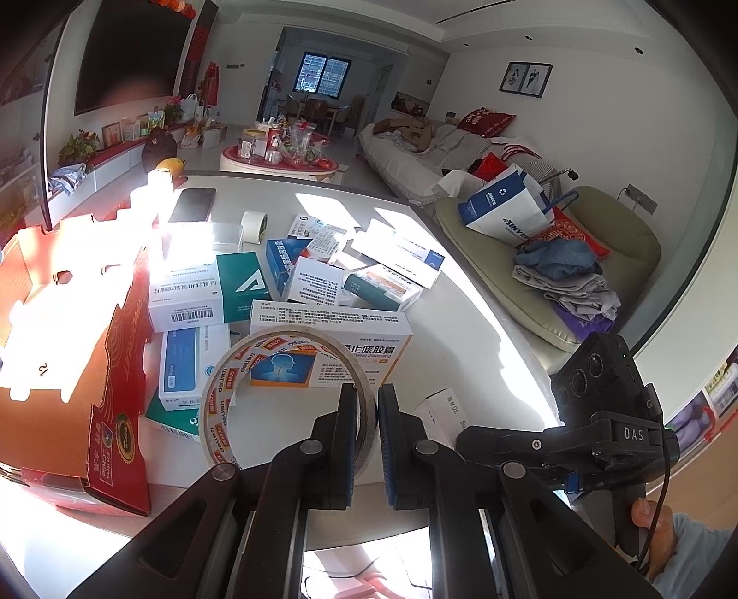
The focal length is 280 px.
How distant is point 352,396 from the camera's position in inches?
4.25

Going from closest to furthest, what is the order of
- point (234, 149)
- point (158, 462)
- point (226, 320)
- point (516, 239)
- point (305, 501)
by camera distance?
1. point (305, 501)
2. point (158, 462)
3. point (226, 320)
4. point (516, 239)
5. point (234, 149)

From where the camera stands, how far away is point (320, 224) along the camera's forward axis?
456 millimetres

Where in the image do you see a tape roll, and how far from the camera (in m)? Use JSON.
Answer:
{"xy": [221, 396], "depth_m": 0.120}

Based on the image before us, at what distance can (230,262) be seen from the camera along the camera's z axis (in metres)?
0.227

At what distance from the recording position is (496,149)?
1.865 metres

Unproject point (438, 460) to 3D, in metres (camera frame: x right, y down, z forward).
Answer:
(0.022, 0.042, 0.074)

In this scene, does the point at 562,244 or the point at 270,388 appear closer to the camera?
the point at 270,388

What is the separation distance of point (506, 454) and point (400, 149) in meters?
2.911

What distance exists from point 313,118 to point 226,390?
229.85 inches

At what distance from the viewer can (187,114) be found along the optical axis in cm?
229.2

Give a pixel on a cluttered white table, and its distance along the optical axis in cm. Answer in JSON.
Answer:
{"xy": [461, 331], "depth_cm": 38.0}

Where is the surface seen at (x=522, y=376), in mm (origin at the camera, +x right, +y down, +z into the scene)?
(222, 82, 349)

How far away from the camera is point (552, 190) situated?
145.2cm

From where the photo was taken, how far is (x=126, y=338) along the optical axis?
0.152 meters

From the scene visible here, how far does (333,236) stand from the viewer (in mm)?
355

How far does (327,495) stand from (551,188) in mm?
2088

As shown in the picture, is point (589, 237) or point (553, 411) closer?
point (553, 411)

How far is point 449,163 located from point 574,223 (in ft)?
5.181
